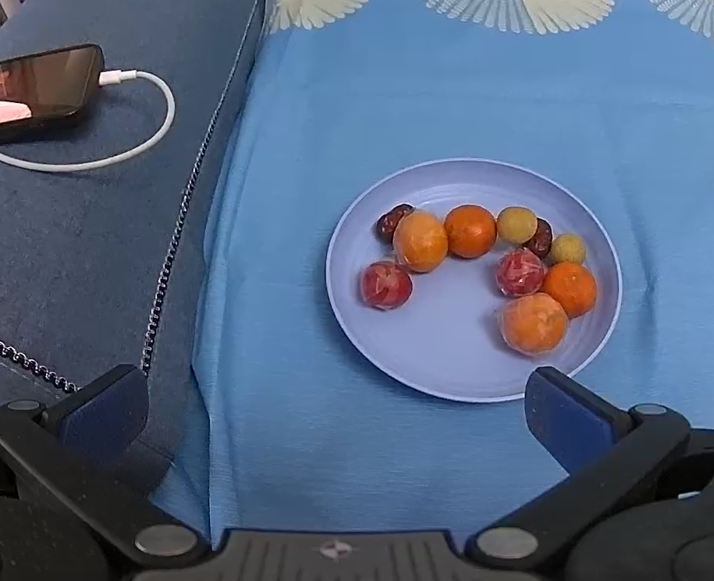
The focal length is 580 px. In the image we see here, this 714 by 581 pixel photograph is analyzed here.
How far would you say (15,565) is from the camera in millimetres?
52

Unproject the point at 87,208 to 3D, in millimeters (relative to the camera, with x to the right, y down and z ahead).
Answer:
(-148, -43, 293)

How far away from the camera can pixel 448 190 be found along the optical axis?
433 millimetres

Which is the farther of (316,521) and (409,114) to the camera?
(409,114)

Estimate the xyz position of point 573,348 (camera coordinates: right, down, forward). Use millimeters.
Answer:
(138, 39, 354)

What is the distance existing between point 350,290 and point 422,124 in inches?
7.61

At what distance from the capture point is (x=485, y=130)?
1.606ft

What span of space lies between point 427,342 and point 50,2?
391mm

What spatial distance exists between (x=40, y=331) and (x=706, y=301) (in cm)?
42.4

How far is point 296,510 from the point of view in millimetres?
317

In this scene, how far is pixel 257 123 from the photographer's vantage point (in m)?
0.491

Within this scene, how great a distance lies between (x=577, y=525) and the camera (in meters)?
0.066

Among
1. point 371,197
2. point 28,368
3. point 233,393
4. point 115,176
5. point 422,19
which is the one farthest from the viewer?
point 422,19

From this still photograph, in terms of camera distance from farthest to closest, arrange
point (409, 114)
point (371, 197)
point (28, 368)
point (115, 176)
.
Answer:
point (409, 114)
point (371, 197)
point (115, 176)
point (28, 368)

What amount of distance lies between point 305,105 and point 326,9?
0.599 feet

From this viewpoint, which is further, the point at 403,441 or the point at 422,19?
the point at 422,19

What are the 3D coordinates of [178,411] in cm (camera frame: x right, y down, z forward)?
(-10.3, 7.2, 32.4)

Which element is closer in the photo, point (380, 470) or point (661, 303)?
point (380, 470)

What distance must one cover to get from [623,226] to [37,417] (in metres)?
0.423

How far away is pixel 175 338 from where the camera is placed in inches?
13.66

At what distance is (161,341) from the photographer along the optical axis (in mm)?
333

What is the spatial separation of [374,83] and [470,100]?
9.5 cm

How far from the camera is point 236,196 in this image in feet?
1.437
